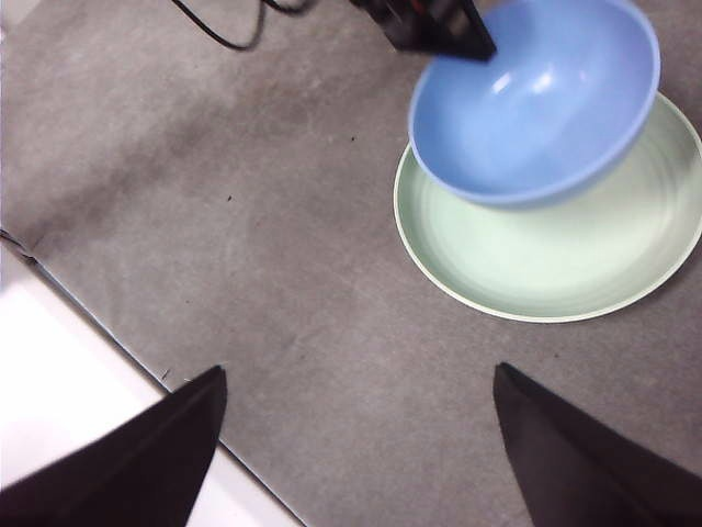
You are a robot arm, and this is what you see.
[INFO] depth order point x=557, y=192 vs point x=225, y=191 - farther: point x=225, y=191
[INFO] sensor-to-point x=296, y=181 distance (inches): 17
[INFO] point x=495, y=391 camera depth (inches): 5
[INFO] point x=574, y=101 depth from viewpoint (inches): 12
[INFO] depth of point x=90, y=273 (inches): 18
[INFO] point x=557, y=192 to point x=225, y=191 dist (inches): 12
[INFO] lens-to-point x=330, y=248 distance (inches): 15
